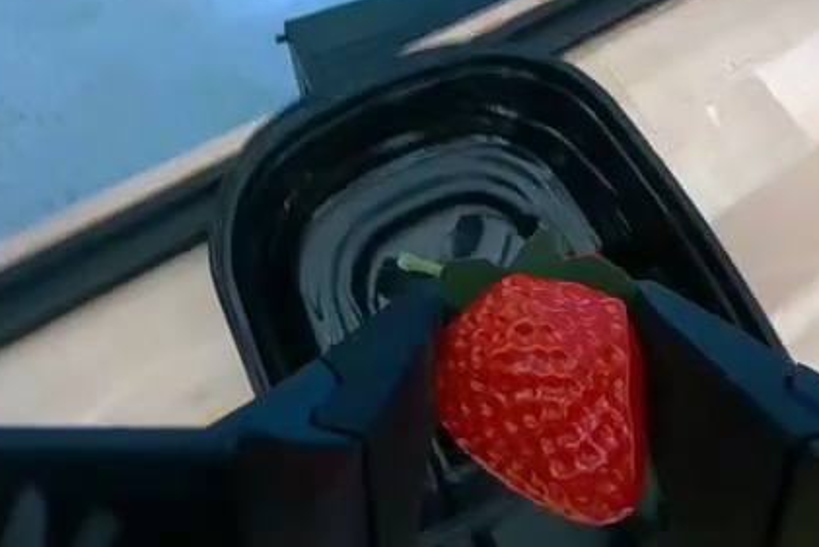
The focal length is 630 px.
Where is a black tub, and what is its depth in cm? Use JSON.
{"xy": [481, 148], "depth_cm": 24.5}
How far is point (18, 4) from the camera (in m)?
1.16
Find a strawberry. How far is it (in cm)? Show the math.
Pixel: (537, 370)
Edges: (540, 279), (540, 505)
Apparent size = 505 - 279 = 226 px
Actual size ≈ 3.2 cm
Distance from the camera = focal length * actual size / apparent size = 630 * 3.2 / 226 = 8.9 cm
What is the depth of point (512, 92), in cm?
23.1
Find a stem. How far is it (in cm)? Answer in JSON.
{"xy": [413, 263], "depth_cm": 23.1}
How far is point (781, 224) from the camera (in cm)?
27.7
